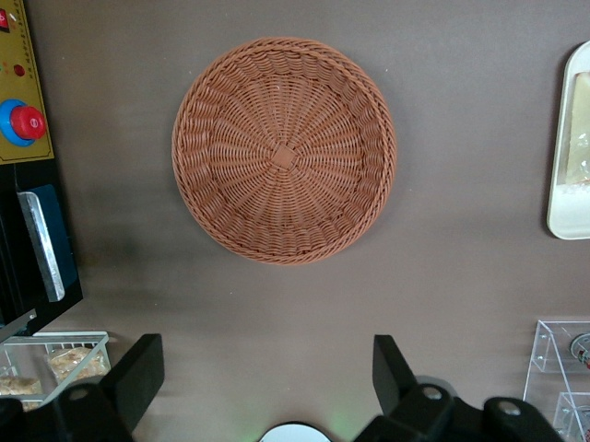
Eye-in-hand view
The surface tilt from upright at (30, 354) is 89°.
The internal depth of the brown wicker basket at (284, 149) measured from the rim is 4.4 cm.
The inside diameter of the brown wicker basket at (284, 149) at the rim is 27.3 cm.
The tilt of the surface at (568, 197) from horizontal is 1°.
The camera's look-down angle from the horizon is 72°.
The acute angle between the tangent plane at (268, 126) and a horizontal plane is 3°.
